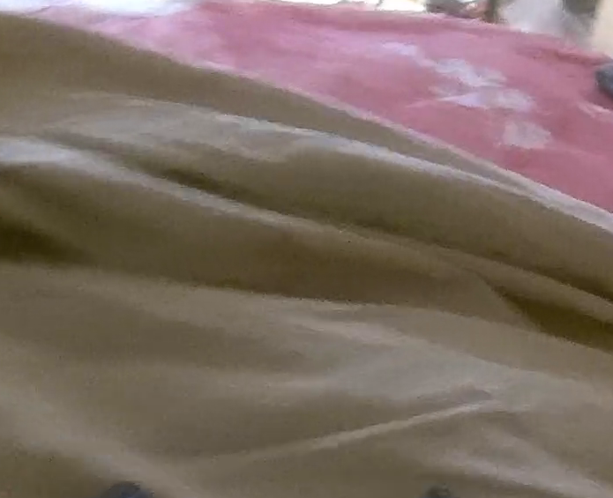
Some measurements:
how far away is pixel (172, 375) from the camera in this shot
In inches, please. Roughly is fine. 7 inches
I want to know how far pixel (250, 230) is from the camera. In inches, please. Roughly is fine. 8 inches
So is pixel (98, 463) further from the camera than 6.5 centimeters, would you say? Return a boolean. True
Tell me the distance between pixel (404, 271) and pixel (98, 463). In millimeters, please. 117 millimeters
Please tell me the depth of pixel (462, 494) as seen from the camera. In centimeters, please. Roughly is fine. 16 centimeters
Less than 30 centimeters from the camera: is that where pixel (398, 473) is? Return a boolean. True
